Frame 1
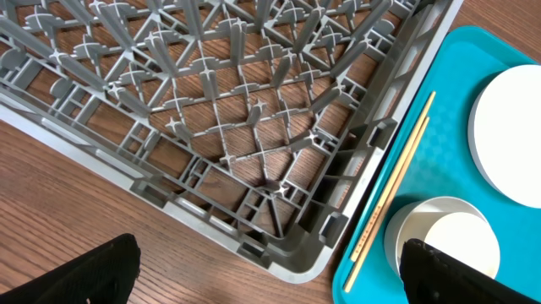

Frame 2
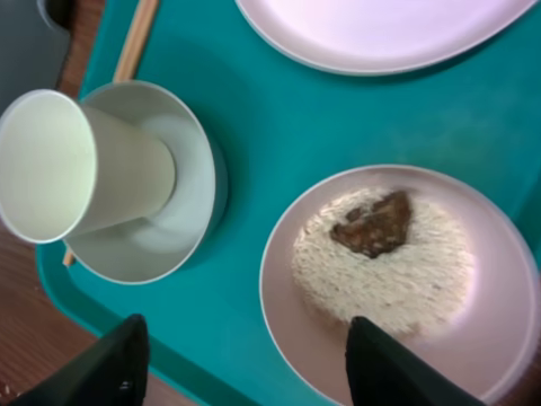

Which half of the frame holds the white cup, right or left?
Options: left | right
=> left
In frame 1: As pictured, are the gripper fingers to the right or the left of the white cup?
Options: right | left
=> left
